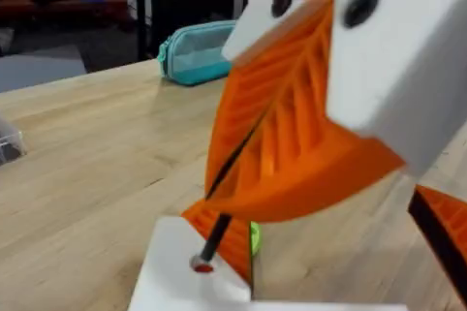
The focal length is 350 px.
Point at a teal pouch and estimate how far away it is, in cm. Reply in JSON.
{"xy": [195, 50], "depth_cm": 65.6}
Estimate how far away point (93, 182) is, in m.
0.415
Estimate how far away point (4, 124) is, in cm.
43.6
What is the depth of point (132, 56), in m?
2.718
